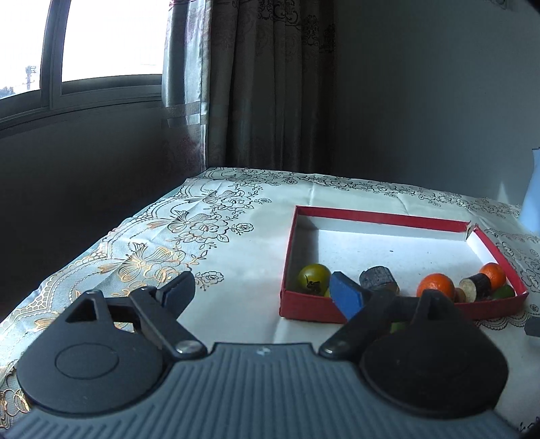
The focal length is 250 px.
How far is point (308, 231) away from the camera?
0.36 meters

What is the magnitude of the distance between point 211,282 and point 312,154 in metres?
1.06

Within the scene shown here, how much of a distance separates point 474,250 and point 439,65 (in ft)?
3.50

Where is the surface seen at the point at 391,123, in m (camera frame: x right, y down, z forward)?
(0.636, -0.446, 1.070)

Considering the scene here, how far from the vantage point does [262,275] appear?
0.27 meters

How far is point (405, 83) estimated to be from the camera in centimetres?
96.3

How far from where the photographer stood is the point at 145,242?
0.31 metres

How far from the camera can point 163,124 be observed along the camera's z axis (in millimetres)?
691

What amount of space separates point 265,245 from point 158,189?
1.894 ft

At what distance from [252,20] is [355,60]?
2.398 feet

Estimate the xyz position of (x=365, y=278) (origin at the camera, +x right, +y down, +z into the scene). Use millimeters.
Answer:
(100, 63, 226)

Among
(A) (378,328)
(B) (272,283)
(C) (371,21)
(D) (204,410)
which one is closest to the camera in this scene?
(D) (204,410)

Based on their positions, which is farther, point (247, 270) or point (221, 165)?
point (221, 165)

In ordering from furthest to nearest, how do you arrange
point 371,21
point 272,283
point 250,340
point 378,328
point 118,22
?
1. point 371,21
2. point 118,22
3. point 272,283
4. point 250,340
5. point 378,328

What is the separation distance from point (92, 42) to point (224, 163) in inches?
22.95

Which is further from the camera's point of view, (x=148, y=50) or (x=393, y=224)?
(x=148, y=50)

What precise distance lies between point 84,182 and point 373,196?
750 mm

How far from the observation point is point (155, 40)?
62.9 centimetres

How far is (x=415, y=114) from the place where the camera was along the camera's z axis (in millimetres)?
985

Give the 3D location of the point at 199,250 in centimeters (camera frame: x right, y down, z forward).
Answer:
(-8.0, 4.6, 30.9)

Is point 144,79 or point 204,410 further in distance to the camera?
point 144,79

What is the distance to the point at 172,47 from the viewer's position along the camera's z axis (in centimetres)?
59.5

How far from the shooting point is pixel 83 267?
256mm
